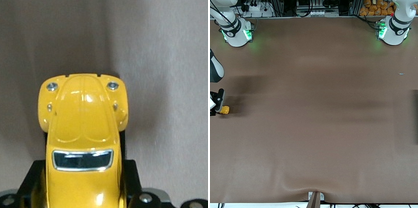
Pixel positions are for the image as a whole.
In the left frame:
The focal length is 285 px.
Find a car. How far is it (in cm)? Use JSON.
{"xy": [83, 156], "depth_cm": 12.6}
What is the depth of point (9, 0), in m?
0.155
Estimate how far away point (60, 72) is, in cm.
16.2
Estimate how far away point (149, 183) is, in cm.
17.4
